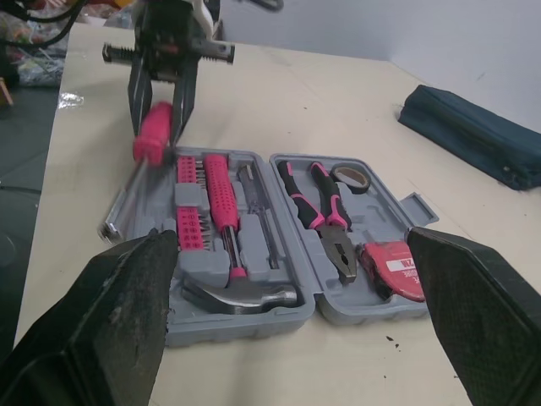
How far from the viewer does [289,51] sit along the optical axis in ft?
2.562

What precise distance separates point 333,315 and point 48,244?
19.7 centimetres

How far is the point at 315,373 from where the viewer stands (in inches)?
7.71

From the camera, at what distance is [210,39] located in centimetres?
26.9

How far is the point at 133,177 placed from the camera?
0.237 meters

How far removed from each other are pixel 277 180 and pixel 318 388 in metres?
0.177

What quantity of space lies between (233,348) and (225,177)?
15.0 centimetres

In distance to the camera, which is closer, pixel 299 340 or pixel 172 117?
pixel 299 340

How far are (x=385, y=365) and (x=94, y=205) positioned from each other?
0.771ft

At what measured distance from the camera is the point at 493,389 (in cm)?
6.2

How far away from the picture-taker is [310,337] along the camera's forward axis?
212 mm

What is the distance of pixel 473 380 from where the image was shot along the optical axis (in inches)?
2.65

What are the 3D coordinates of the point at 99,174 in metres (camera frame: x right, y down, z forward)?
(-0.146, -0.026, 0.282)

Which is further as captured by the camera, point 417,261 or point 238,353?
point 238,353

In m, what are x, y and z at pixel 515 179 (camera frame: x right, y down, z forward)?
(0.363, -0.037, 0.487)

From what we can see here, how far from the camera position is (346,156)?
1.375 ft

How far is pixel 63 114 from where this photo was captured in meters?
0.353

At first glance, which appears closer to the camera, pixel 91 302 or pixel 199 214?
pixel 91 302

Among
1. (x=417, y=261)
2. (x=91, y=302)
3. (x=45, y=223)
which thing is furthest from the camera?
(x=45, y=223)

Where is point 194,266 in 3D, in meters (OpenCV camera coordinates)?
(-0.048, 0.039, 0.211)

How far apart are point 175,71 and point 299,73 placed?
17.45 inches

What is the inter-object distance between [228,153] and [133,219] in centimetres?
12.2

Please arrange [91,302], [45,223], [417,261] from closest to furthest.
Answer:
1. [91,302]
2. [417,261]
3. [45,223]
